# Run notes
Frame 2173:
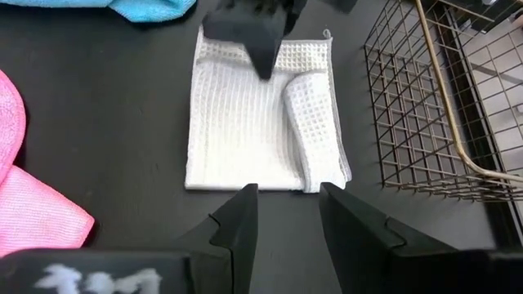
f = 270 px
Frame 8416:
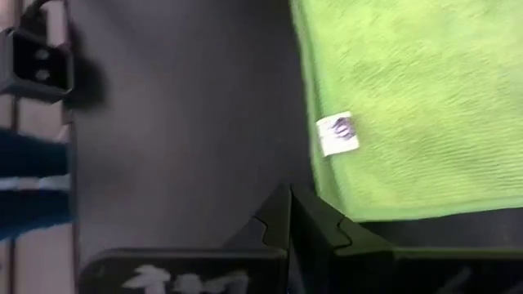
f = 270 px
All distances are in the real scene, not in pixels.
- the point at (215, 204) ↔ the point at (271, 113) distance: 7.4 centimeters.
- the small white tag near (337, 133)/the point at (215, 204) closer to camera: The small white tag near (337, 133).
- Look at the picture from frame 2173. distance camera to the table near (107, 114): 26.0 centimeters.
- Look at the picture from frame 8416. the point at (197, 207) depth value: 18.8 centimeters.
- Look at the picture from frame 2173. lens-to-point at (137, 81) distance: 28.3 centimeters.
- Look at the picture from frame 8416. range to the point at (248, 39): 18.7 centimeters.
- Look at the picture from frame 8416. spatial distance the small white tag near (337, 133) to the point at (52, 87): 23.3 centimeters.
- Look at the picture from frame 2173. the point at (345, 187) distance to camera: 31.5 centimeters.
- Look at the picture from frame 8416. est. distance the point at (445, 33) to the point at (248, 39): 11.9 centimeters.
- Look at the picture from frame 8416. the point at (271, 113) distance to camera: 17.6 centimeters.
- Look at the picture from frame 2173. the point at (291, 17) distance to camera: 26.4 centimeters.
